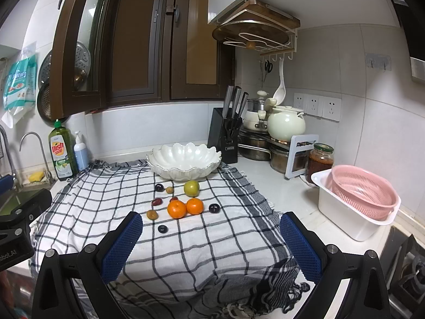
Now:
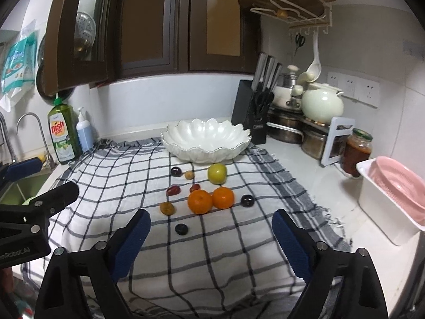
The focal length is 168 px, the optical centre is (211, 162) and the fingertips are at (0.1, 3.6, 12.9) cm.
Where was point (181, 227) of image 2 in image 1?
[162, 227]
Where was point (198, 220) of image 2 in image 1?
[175, 223]
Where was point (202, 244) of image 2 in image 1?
[178, 239]
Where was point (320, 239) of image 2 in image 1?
[274, 236]
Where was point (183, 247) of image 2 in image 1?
[163, 241]
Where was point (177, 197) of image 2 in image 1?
[159, 207]
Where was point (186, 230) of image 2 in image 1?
[166, 230]
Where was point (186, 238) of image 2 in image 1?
[166, 235]
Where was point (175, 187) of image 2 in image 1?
[158, 199]
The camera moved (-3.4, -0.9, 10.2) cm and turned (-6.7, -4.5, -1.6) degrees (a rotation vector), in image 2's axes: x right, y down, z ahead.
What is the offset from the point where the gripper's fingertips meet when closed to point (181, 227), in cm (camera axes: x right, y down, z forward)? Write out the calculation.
Match in image 1: (162, 227)
Lens distortion: too large to triangulate
Estimated depth ≈ 26.7 cm
Right of the camera ≈ -5.1 cm
Down from the camera ≈ 10.9 cm
From the fingertips = (right, down, depth) - fingertips = (-5.1, 10.9, 26.7) - (0.1, 3.6, 12.9) = (-5.2, 7.3, 13.8) cm
Between the fingers? no
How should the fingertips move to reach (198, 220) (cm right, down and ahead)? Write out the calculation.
Match in image 1: (175, 223)
Lens distortion: too large to triangulate
Estimated depth ≈ 29.5 cm
Right of the camera ≈ -2.4 cm
Down from the camera ≈ 10.6 cm
From the fingertips = (right, down, depth) - fingertips = (-2.4, 10.6, 29.5) - (0.1, 3.6, 12.9) = (-2.5, 7.0, 16.6) cm
Between the fingers? no
